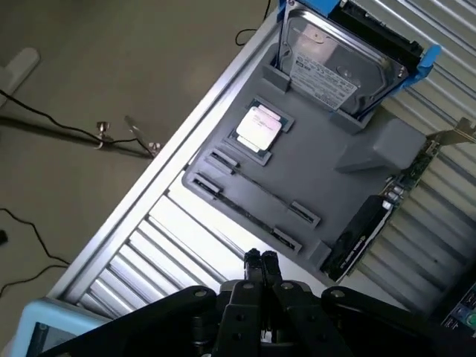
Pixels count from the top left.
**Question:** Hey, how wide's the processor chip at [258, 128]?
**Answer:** About 1.7 inches.

